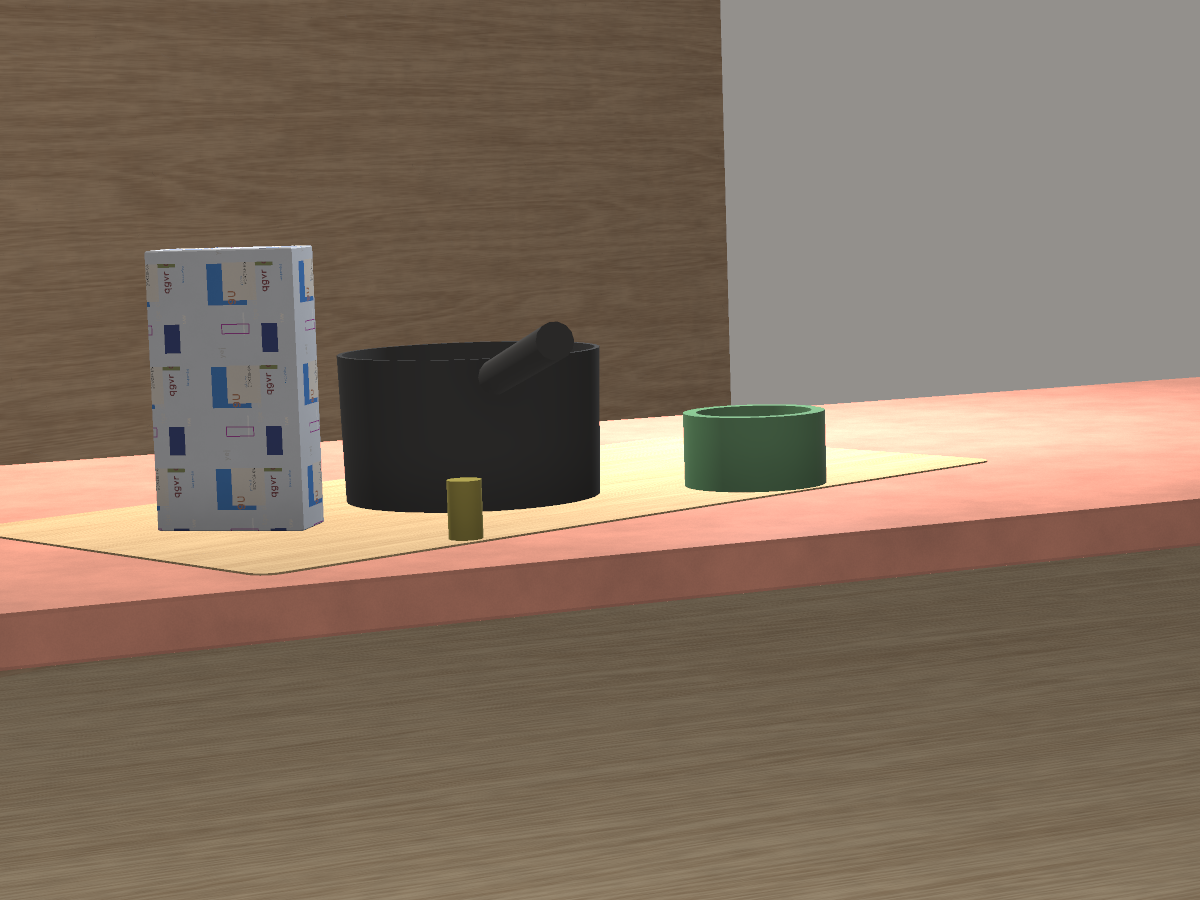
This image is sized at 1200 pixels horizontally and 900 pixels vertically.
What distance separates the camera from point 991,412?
7.252 ft

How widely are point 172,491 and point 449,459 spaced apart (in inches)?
6.74

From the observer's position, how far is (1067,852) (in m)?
3.69

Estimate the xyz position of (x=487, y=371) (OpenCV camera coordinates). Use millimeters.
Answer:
(-68, -48, 1624)

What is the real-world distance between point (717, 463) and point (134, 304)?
3.92 meters

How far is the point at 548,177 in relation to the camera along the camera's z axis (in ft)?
21.32

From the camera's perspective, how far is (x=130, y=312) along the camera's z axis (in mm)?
5485

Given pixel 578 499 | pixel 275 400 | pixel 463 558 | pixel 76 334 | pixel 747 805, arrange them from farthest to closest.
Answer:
1. pixel 76 334
2. pixel 747 805
3. pixel 578 499
4. pixel 275 400
5. pixel 463 558

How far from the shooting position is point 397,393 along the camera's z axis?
166.5cm

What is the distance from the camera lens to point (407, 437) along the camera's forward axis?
1665mm

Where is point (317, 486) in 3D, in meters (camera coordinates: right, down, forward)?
(-0.171, 0.022, 1.626)

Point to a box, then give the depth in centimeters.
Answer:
(234, 388), 160.0 centimeters

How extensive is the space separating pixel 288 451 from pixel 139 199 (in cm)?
400.0

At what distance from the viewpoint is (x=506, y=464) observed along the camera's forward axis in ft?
5.46

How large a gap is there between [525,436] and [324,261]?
14.122ft

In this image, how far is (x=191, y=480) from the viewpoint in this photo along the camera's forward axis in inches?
63.48

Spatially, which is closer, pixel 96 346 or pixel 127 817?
pixel 127 817

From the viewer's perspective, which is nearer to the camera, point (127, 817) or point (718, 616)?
point (127, 817)
